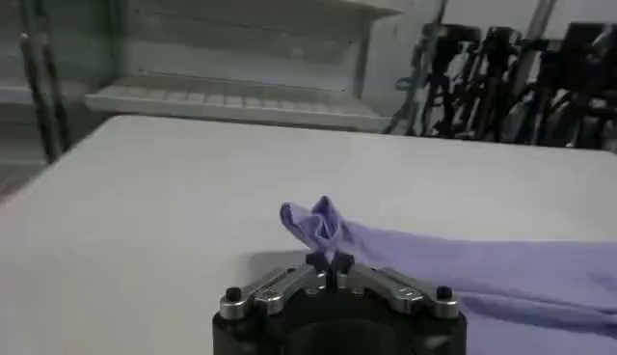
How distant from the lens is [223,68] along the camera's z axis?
1234 mm

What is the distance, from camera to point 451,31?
1.112 metres

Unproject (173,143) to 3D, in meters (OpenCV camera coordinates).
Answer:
(-0.206, -0.058, 0.479)

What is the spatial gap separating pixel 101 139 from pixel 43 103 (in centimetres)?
44.7

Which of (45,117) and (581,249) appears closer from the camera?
(581,249)

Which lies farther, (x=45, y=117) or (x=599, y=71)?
(x=599, y=71)

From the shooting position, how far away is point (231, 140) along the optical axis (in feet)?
1.730

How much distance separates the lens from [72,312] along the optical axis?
0.670ft

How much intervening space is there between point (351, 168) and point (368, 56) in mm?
982

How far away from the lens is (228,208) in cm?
34.0

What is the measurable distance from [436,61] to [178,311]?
4.148 feet

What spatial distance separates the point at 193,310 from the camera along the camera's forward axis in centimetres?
21.9

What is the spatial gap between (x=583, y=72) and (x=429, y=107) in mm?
634

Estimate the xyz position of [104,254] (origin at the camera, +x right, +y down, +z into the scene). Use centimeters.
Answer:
(-16.5, 5.8, 25.4)

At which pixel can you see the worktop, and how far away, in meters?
[174,193], 0.353 meters

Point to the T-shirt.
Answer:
(319, 223)

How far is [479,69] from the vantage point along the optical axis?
1196 mm

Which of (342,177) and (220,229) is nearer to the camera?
(220,229)

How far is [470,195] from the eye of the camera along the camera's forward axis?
0.461m
